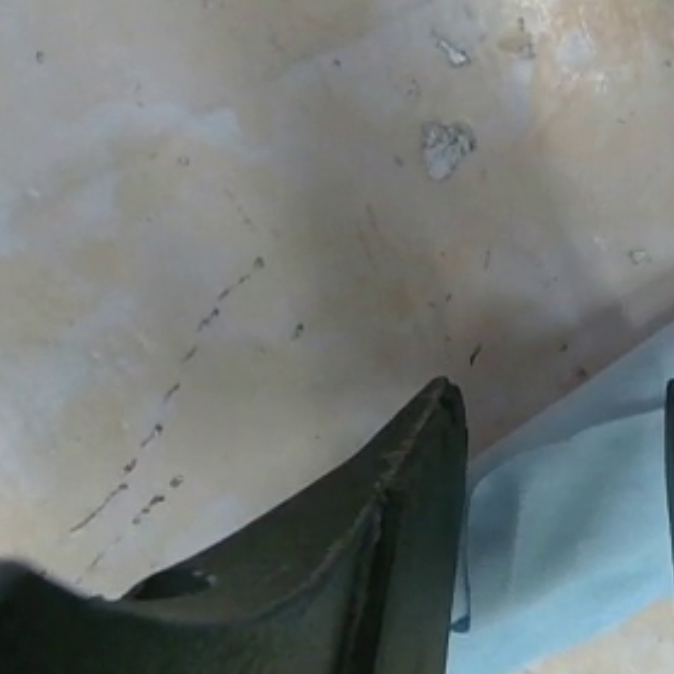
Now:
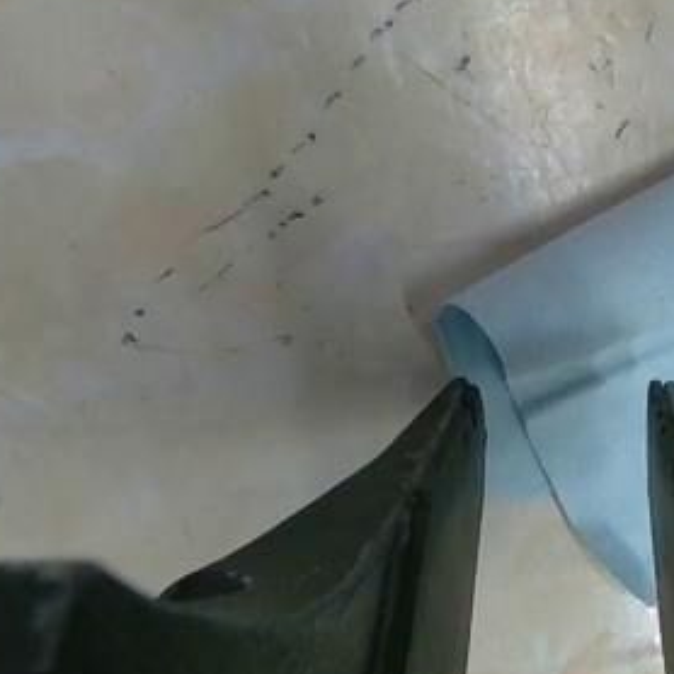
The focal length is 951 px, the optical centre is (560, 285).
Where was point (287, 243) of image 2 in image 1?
[153, 526]
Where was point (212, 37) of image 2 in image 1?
[43, 363]
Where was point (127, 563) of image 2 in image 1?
out of view
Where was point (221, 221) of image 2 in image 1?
[85, 520]
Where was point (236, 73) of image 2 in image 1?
[73, 389]
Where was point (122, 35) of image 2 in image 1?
out of view
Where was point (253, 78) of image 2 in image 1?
[90, 390]
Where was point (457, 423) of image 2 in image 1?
on the gripper
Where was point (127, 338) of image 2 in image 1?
hidden
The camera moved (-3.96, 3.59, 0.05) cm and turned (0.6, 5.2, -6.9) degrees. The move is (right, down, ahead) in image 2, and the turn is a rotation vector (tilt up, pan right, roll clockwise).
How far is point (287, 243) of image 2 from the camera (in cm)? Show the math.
Same point in image 1: (153, 526)
Lens distortion: small
Without the rotation = (153, 526) rotated by (-0.6, -5.2, 6.9) degrees = (17, 489)
Parallax in x = 17 - 287 = -270 px
Pixels from centre = 17 - 560 = -543 px
Depth = (focal length * move right - pixels from centre * move ahead) / parallax = (951 * (-3.96) - (-543) * 0.05) / (-270) = (-3765.96 - (-27.15)) / (-270) = -3738.81 / (-270) = 13.8 cm
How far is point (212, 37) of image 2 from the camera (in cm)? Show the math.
Same point in image 1: (43, 363)
Lens distortion: small
Without the rotation = (43, 363) rotated by (-0.6, -5.2, 6.9) degrees = (-82, 306)
Parallax in x = -82 - 212 = -294 px
Pixels from centre = -82 - 560 = -642 px
Depth = (focal length * move right - pixels from centre * move ahead) / parallax = (951 * (-3.96) - (-642) * 0.05) / (-294) = (-3765.96 - (-32.1)) / (-294) = -3733.86 / (-294) = 12.7 cm
